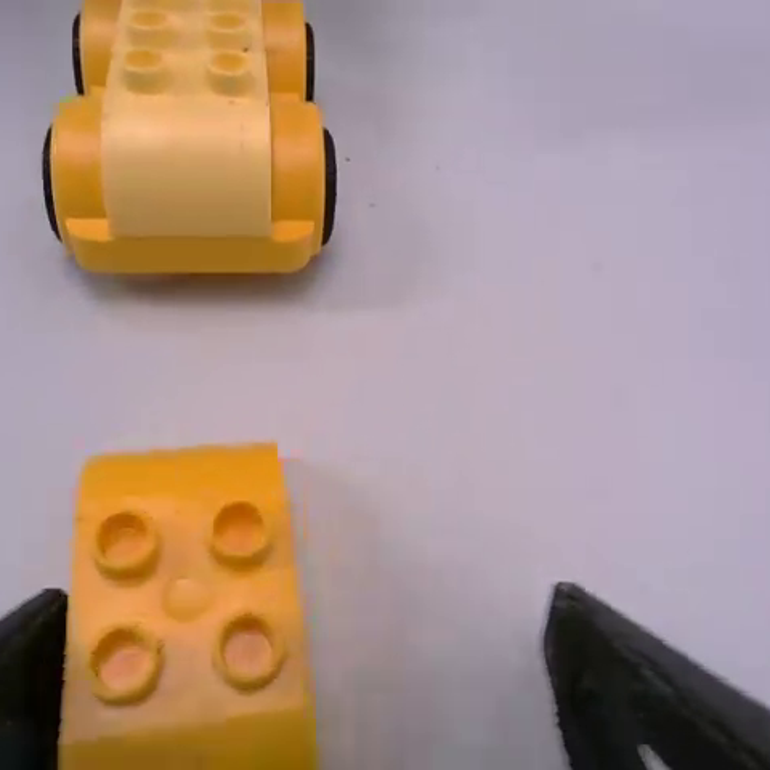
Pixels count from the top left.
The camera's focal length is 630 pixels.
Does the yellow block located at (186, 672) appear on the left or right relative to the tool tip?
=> The answer is left.
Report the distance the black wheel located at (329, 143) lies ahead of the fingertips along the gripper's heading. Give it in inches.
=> 3 inches.
